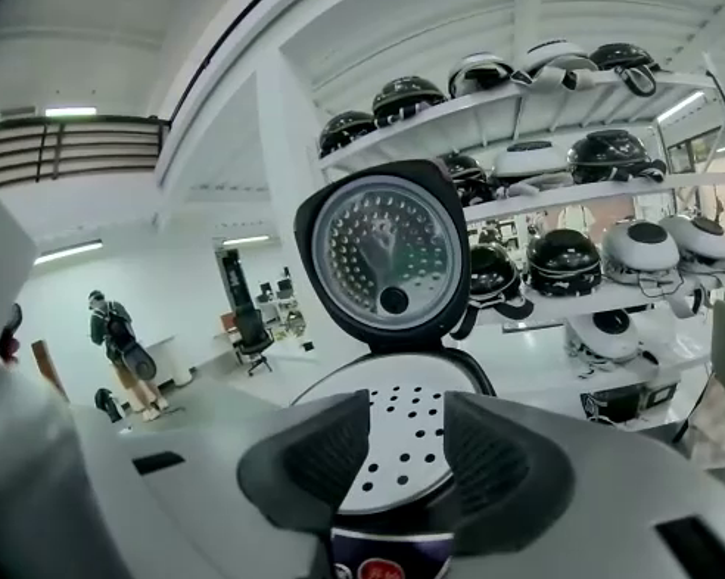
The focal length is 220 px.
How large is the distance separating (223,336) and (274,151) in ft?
13.521

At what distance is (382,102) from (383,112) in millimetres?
43

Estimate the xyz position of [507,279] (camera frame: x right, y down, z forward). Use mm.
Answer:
(620, -44, 828)

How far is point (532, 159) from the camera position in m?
0.575

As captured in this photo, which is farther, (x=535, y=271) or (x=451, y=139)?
(x=451, y=139)

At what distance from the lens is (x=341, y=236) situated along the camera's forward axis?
0.350 m

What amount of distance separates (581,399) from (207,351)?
202.77 inches

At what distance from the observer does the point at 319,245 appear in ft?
1.195

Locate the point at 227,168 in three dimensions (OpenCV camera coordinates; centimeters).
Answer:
(-179.5, -152.6, 255.5)

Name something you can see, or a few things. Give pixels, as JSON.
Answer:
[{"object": "tray", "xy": [392, 469]}]

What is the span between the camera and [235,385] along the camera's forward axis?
297.3 centimetres

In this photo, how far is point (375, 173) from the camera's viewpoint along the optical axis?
11.14 inches

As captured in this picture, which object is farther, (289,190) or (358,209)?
(289,190)

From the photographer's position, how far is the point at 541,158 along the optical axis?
1.826 ft

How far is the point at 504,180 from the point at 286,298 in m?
6.316

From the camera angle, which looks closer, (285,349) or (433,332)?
(433,332)

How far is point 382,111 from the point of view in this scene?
770mm

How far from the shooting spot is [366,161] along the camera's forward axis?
110.5 cm
